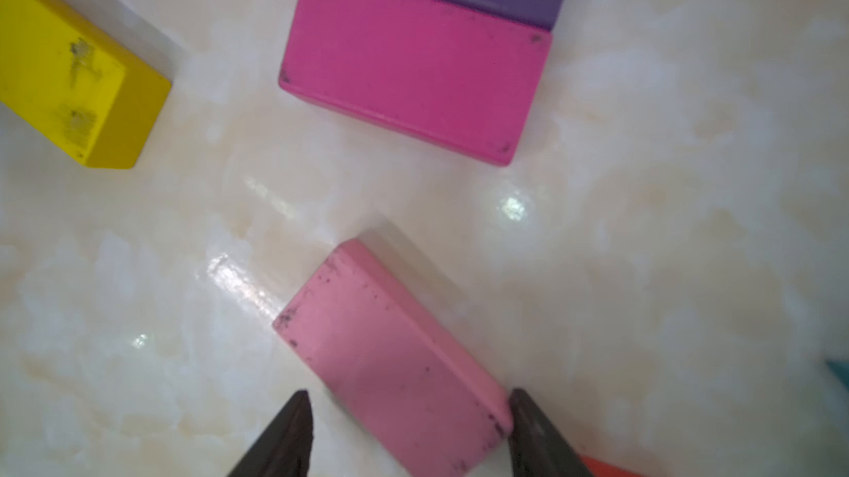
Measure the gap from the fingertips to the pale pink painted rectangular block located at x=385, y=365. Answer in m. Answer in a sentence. Measured from the fingertips, the pale pink painted rectangular block located at x=385, y=365 is 0.022 m away.
